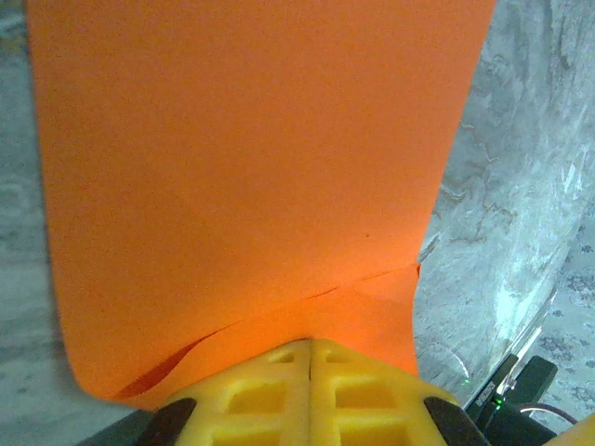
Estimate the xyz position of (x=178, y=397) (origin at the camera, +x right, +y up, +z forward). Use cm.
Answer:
(-2.2, -3.1, 6.5)

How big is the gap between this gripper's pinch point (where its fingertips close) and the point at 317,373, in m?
0.02

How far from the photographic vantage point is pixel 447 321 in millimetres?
181

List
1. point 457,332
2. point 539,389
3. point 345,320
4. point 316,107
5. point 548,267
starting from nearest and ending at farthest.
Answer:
point 316,107
point 345,320
point 457,332
point 548,267
point 539,389

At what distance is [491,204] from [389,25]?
118 millimetres

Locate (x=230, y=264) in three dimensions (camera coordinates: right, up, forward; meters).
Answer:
(-0.013, -0.007, 0.065)

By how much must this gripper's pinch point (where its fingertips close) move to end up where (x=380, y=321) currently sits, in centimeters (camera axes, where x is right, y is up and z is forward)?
(2.4, 0.4, 2.4)

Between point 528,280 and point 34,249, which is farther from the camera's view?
point 528,280

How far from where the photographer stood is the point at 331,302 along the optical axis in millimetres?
93

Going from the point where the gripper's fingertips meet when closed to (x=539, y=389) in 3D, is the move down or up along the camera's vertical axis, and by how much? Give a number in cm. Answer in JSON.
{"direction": "down", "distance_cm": 20.3}

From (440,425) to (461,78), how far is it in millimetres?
86

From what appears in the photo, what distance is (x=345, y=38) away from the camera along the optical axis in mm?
65

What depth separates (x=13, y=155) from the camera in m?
0.04

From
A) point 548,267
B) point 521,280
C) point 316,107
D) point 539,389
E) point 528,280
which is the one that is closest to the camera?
point 316,107

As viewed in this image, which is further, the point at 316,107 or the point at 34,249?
the point at 316,107

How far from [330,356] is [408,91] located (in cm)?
6.3

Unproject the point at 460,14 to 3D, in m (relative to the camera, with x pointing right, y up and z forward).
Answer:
(0.038, 0.051, 0.087)

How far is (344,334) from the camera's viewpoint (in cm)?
10.3

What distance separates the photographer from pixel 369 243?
9.6 centimetres

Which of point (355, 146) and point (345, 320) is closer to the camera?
point (355, 146)

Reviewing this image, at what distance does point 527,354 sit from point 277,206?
25.55 inches

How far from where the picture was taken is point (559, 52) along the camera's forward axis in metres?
0.15

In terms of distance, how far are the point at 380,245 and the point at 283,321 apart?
3.6cm

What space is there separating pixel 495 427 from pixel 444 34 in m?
0.39

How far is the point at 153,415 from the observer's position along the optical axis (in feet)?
0.21

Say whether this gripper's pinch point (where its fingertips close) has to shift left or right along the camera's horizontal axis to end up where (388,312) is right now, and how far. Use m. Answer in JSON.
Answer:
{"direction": "right", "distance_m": 0.026}

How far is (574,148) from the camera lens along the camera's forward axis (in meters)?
0.26
